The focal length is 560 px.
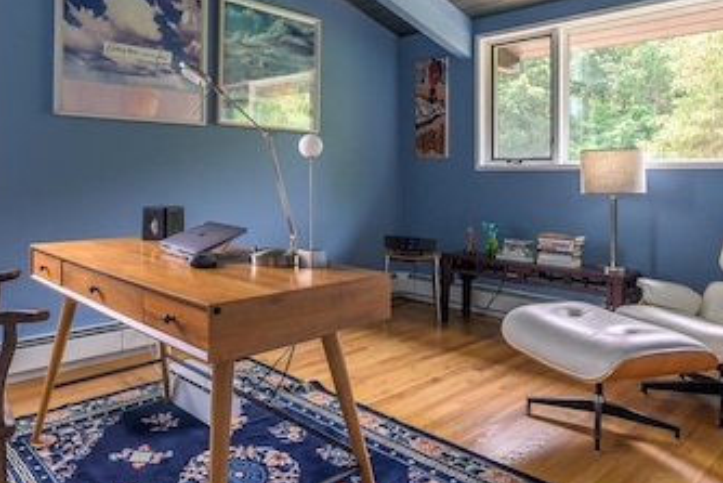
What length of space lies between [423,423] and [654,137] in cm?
236

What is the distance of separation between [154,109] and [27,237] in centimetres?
102

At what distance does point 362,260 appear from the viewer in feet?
15.5

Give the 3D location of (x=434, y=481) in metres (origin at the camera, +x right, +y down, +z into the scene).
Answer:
(0.23, 0.82, 2.10)

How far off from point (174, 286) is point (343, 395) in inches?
23.5

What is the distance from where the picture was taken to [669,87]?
11.8ft

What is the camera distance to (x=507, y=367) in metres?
3.32

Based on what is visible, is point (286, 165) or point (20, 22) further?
point (286, 165)

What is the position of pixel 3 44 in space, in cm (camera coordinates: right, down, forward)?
(-183, -100, 251)

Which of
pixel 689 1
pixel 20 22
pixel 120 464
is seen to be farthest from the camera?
pixel 689 1

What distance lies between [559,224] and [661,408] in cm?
146

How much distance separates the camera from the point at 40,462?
2.01 m

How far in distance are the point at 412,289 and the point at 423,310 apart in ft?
1.35

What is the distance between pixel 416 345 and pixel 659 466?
1.52 meters

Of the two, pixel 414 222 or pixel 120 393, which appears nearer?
pixel 120 393

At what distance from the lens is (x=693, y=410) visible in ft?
9.49

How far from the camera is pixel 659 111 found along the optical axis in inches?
143

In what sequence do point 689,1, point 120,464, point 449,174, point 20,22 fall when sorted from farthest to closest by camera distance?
point 449,174
point 689,1
point 20,22
point 120,464

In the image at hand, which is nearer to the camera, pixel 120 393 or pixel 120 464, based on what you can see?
pixel 120 464

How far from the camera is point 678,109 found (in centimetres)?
356

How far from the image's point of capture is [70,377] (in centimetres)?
281

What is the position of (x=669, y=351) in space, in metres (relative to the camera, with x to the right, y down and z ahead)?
(1.16, 0.40, 2.38)

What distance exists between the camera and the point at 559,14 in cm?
391
